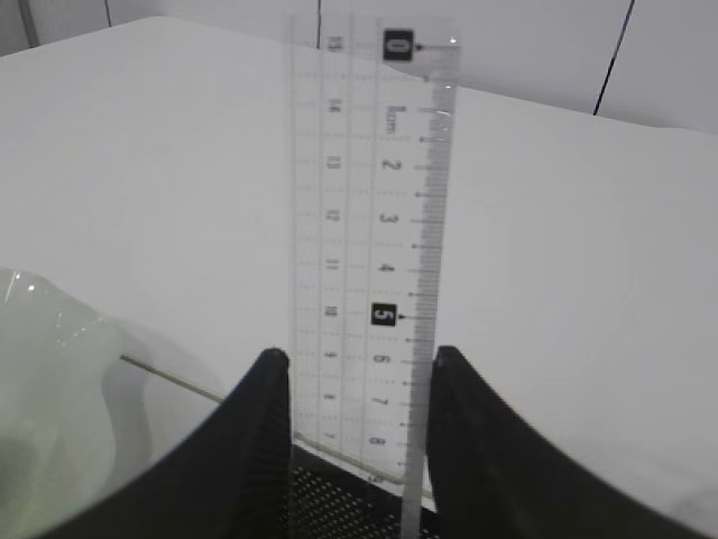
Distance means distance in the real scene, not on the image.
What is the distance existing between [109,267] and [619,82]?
623mm

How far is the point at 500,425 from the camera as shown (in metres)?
0.086

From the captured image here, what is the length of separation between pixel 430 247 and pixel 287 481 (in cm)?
5.4

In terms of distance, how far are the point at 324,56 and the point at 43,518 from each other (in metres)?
0.239

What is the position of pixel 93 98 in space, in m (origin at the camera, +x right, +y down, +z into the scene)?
(-0.304, -0.170, 0.631)

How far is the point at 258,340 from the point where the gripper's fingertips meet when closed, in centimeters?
22.8

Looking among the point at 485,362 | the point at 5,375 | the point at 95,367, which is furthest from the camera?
the point at 485,362

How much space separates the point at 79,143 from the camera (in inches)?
21.17

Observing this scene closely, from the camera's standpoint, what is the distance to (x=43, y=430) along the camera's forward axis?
0.269m

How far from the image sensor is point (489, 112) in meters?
0.671

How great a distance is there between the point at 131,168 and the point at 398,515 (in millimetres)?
454

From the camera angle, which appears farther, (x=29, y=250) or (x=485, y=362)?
(x=29, y=250)

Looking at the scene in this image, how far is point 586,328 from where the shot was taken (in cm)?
36.8

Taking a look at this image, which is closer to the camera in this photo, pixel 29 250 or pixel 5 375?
pixel 5 375

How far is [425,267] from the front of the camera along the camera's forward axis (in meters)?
0.106

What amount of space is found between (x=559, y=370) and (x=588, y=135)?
385 millimetres

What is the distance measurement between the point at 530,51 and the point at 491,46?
0.163 ft

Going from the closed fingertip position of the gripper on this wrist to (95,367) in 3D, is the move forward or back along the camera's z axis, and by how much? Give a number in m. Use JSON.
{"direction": "forward", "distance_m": 0.130}

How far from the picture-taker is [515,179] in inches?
21.08

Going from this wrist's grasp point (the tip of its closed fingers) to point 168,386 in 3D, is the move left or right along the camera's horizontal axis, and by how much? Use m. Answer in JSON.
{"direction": "left", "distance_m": 0.105}

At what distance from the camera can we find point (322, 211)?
107mm

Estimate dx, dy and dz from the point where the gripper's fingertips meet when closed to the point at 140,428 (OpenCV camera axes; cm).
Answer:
(-11.1, 6.7, 16.2)

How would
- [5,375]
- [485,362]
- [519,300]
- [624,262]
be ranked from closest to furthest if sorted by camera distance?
[5,375]
[485,362]
[519,300]
[624,262]

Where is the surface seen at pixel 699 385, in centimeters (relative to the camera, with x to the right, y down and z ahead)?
(20.3, 8.3, 33.3)

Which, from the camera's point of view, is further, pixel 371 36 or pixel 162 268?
pixel 162 268

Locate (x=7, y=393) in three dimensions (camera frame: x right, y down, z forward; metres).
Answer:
(-0.181, 0.074, 0.284)

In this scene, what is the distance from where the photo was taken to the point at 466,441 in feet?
0.281
